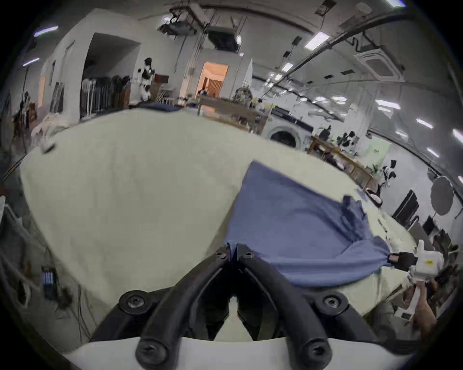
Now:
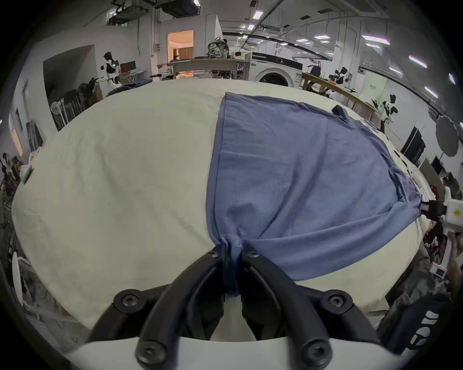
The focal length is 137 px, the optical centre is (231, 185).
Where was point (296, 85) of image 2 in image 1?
[303, 147]
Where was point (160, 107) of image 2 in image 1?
[187, 152]
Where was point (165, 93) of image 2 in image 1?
[191, 135]
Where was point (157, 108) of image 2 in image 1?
[184, 152]
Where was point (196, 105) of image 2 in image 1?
[215, 161]
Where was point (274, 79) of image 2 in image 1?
[285, 138]
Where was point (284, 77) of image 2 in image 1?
[294, 137]
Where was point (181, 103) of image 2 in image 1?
[204, 154]
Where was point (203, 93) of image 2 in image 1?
[223, 147]
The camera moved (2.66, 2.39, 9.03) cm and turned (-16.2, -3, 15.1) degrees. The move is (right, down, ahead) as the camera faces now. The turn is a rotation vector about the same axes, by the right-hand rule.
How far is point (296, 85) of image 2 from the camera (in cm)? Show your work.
In image 1: (303, 147)
Lens distortion: too large to triangulate
Estimated depth: about 119.1 cm
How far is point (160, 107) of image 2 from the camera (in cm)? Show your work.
In image 1: (187, 152)
Lens distortion: too large to triangulate
Estimated depth: about 28.6 cm
